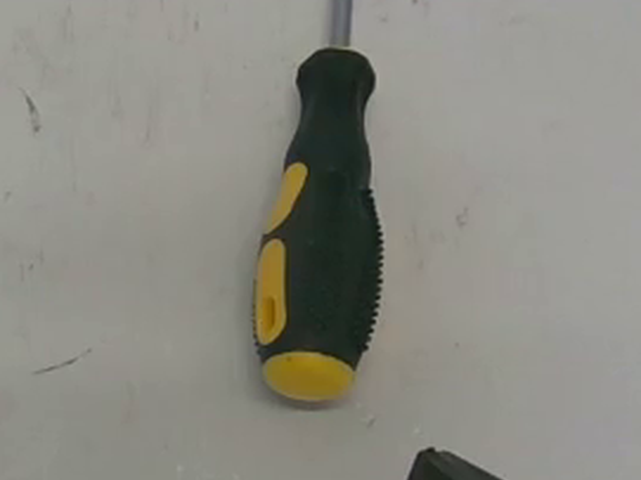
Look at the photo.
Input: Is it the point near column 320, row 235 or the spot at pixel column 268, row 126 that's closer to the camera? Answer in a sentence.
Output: In this photo, of the point near column 320, row 235 and the spot at pixel column 268, row 126, the one closer to the camera is the point near column 320, row 235.
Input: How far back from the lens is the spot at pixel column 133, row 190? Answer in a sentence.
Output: In this image, the depth of the spot at pixel column 133, row 190 is roughly 24.3 centimetres.
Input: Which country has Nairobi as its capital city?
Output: Kenya
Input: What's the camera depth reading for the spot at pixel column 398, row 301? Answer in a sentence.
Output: Along the camera's viewing axis, the spot at pixel column 398, row 301 is 23.4 centimetres out.
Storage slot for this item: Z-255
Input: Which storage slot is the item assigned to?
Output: The item is assigned to storage slot Z-255.
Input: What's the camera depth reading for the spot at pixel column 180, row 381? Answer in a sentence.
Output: The picture puts the spot at pixel column 180, row 381 at a depth of 22.1 centimetres.
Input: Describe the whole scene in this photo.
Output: A tool with a chunky dark green and yellow handle, which looks like a screwdriver, lies on a pale, scuffed surface. Its metal shaft runs out of view at the top. A small part of something black pokes in at the bottom edge, probably the gripper.
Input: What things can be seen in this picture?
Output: A screwdriver-like tool, a pale surface, a black tip
